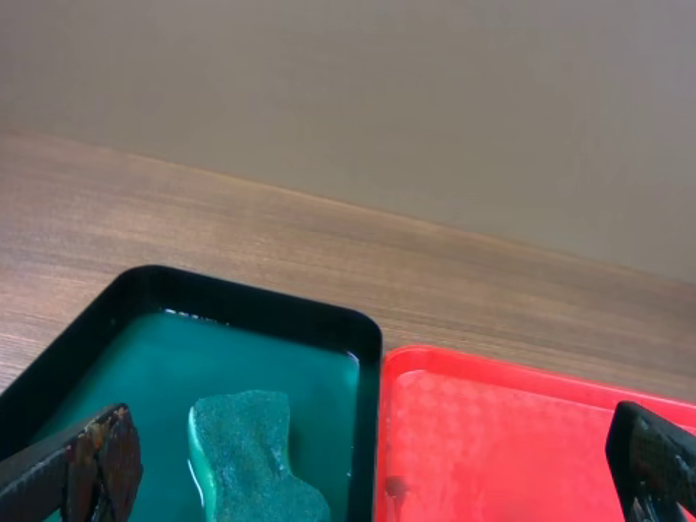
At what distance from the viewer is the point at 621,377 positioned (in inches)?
16.42

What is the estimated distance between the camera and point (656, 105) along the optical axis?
526 millimetres

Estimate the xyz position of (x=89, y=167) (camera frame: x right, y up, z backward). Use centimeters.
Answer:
(-28.6, 10.4, -53.7)

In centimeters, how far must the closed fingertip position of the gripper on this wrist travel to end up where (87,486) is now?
5.1

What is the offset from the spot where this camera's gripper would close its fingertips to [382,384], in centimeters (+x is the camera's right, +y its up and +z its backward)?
(1.9, -5.1, -22.8)

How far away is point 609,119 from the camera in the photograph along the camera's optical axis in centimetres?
53.8

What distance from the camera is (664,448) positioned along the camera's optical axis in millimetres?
74

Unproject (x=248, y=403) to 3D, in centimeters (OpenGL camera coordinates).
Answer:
(-5.5, -8.0, -26.5)

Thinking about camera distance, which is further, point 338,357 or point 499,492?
point 338,357

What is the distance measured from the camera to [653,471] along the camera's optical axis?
78 mm

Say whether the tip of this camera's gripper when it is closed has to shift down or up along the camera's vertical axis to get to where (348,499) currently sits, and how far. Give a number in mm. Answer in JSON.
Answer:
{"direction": "down", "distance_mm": 98}

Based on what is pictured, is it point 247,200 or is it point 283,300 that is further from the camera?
point 247,200

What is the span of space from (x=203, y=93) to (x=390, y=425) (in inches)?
16.88

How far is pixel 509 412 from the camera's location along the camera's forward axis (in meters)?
0.346

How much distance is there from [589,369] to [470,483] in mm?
202

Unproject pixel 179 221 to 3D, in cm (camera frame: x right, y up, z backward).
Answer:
(-16.8, 4.0, -48.1)

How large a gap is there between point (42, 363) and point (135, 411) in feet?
0.182

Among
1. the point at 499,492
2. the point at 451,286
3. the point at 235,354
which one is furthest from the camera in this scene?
the point at 451,286

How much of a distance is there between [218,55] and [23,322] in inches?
13.49

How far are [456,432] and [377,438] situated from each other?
0.224 ft

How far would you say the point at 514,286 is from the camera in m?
0.520

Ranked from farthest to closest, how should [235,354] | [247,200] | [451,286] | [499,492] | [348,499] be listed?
[247,200] > [451,286] > [235,354] > [499,492] > [348,499]

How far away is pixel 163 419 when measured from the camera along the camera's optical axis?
0.280m

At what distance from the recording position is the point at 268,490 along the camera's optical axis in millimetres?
228

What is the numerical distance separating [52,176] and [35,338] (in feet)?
0.823

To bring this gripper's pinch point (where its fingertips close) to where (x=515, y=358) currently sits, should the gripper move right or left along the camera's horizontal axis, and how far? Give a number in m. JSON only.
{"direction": "right", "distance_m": 0.144}

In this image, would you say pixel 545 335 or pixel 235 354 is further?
pixel 545 335
